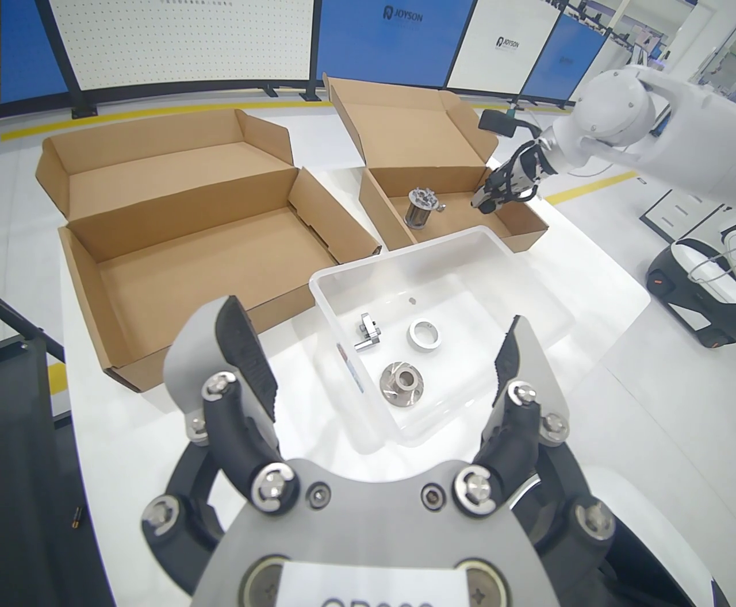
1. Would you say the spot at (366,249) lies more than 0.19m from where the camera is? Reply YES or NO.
YES.
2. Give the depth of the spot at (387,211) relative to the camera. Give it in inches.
17.7in, roughly.
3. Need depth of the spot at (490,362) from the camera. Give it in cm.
Somewhere near 41.0cm.
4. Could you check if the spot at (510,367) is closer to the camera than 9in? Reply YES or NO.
YES.
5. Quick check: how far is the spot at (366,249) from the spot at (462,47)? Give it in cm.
311.1cm
